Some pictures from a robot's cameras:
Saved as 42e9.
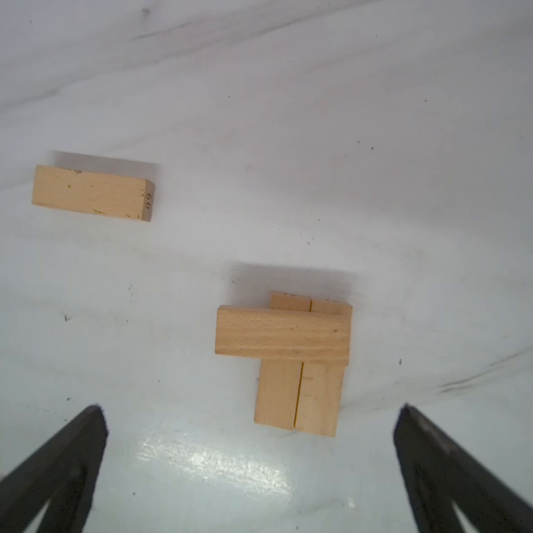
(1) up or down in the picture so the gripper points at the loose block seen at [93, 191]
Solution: Looks like up.
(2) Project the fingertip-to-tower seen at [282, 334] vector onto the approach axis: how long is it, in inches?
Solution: The tower seen at [282, 334]: 2.7 in.
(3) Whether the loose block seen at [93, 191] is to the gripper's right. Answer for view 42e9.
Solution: no
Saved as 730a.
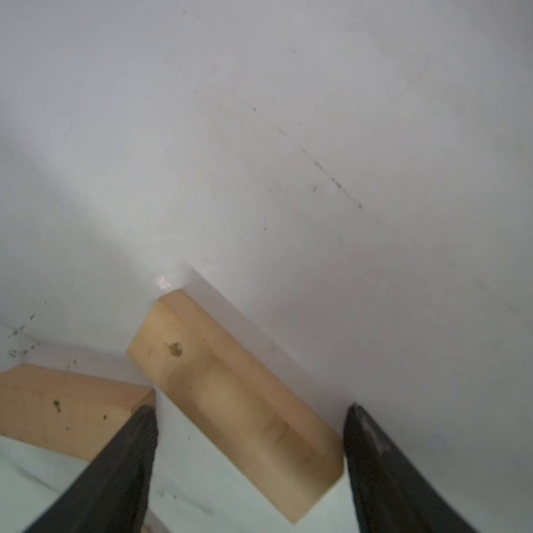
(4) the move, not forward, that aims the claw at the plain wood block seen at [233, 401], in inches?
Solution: 0.1 in left and 0.2 in up should do it.
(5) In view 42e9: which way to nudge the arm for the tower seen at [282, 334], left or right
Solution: The answer is right.
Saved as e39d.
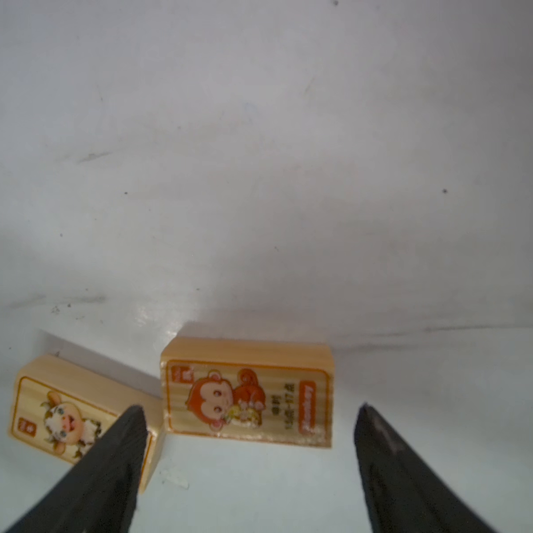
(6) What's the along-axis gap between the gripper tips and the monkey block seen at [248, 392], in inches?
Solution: About 0.4 in, forward only.
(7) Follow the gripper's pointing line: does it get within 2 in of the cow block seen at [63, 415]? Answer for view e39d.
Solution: no
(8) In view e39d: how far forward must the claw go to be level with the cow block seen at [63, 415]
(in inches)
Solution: 0.6 in forward.
